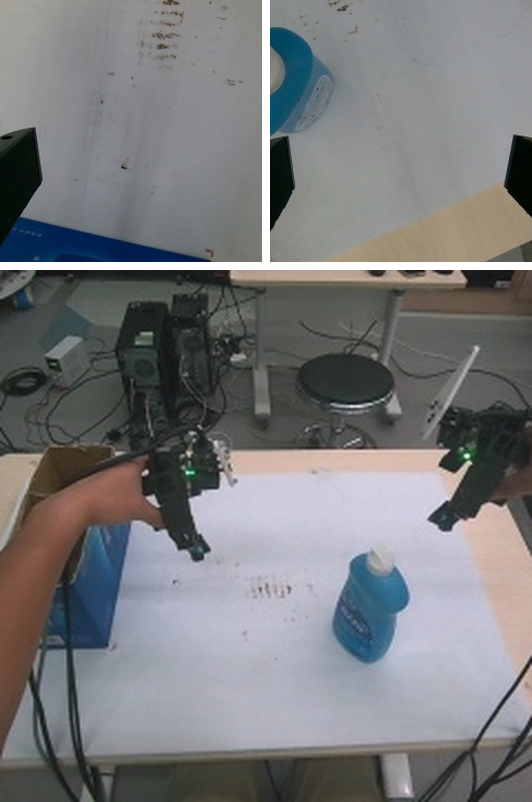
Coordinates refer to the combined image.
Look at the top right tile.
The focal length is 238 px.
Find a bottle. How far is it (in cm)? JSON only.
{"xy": [273, 82], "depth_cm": 13.7}
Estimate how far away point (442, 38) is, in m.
0.33
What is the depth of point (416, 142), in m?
0.34
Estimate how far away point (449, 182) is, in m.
0.35
